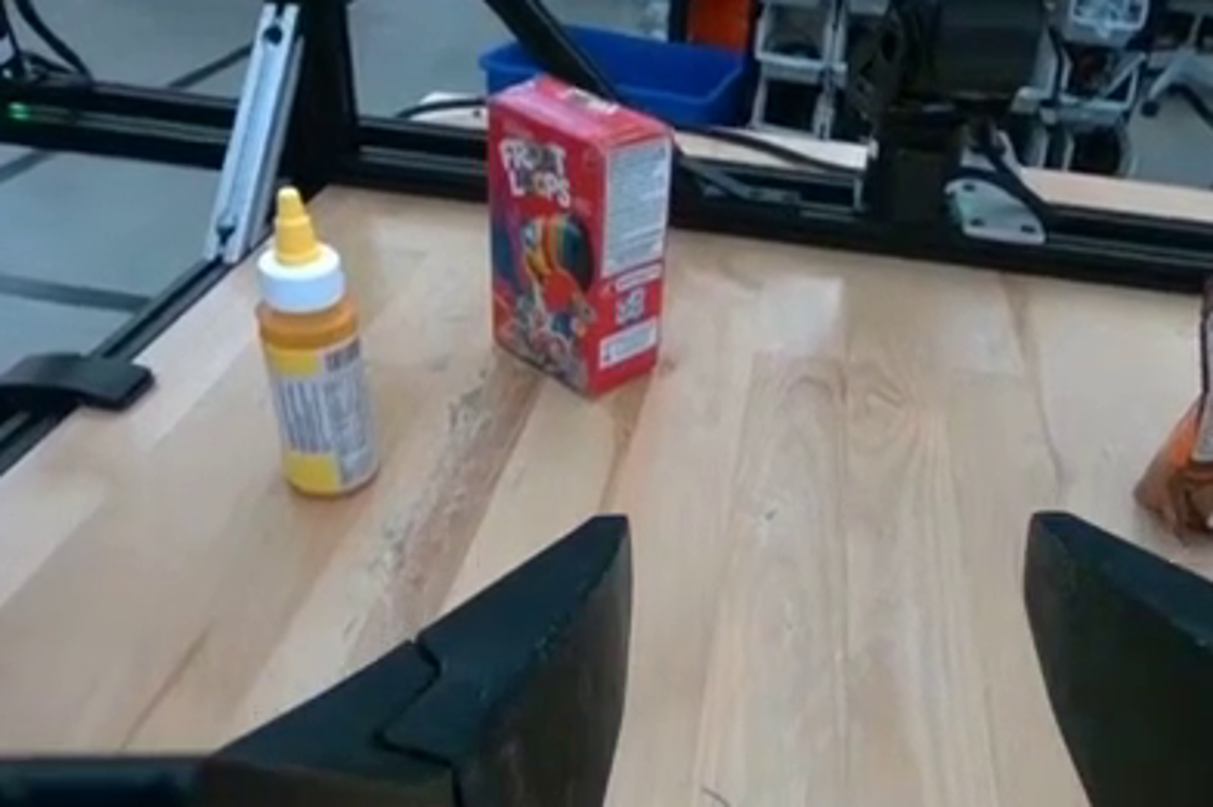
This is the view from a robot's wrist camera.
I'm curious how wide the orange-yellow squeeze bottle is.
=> 3.1 centimetres
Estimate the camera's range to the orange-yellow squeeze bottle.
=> 34.6 centimetres
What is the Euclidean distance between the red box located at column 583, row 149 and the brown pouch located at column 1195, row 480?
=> 27.7 centimetres
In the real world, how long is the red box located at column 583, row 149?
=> 12.9 centimetres
